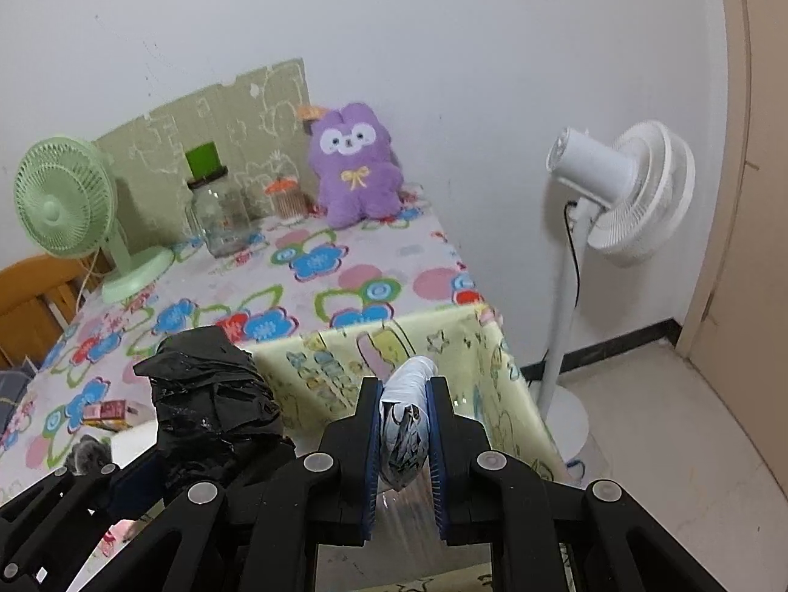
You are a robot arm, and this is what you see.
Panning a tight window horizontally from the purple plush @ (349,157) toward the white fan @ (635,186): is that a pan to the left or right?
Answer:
right
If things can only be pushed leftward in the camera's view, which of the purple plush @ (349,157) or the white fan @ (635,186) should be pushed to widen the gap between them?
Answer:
the purple plush
